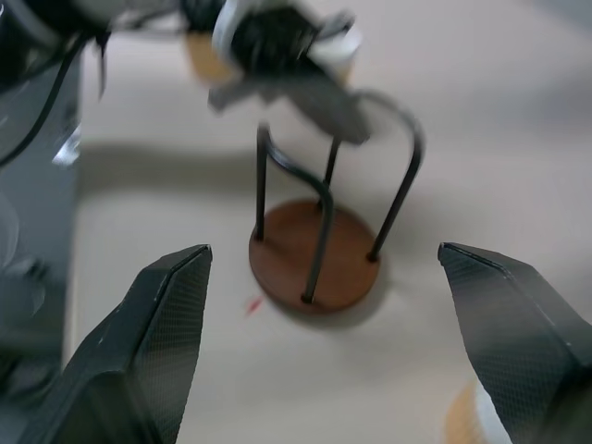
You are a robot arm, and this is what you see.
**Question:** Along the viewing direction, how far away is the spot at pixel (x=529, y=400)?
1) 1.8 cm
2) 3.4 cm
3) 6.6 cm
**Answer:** 3) 6.6 cm

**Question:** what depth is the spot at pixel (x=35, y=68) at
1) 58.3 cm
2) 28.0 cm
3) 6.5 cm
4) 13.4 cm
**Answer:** 2) 28.0 cm

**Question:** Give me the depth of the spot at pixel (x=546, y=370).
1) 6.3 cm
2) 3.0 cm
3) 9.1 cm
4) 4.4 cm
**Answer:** 1) 6.3 cm

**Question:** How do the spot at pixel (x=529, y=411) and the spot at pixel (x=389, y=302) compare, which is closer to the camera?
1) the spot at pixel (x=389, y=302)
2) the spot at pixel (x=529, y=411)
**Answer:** 2) the spot at pixel (x=529, y=411)

